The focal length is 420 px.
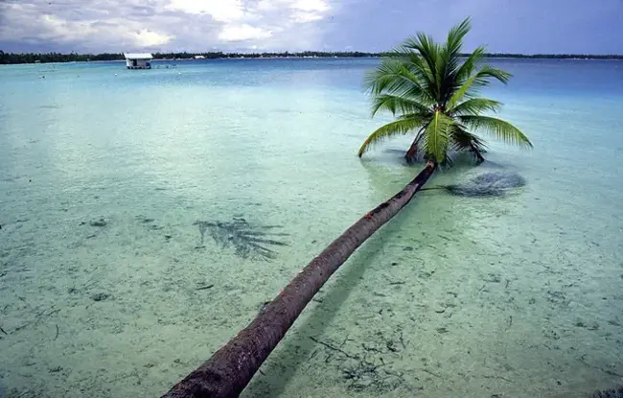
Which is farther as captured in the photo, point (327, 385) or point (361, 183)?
point (361, 183)

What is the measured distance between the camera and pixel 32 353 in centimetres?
360

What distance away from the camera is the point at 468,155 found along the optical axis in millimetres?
11156

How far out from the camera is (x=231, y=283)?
478 centimetres

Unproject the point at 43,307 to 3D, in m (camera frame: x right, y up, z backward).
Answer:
(-2.71, -1.10, -4.27)

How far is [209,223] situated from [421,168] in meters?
5.50

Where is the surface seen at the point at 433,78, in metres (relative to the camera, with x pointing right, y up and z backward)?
(2.68, 2.65, -9.28)

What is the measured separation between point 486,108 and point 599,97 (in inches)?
925

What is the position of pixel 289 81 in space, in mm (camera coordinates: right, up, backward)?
(-2151, 11665, -42156)

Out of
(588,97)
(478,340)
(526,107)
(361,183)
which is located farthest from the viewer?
(588,97)

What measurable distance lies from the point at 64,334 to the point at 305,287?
2.25m

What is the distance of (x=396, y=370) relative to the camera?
11.4ft

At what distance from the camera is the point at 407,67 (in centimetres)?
962

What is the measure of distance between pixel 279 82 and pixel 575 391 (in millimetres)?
40078

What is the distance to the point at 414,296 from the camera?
454 centimetres

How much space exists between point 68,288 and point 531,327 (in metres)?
4.80

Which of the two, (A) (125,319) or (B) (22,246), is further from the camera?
(B) (22,246)

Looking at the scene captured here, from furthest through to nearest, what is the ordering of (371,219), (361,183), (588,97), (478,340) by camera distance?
(588,97) > (361,183) > (371,219) > (478,340)

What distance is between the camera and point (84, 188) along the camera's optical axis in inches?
324

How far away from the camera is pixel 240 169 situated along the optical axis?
972 cm

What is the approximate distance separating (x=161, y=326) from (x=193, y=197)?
13.2ft

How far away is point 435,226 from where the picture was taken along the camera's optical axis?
6441 mm

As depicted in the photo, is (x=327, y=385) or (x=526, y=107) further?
(x=526, y=107)
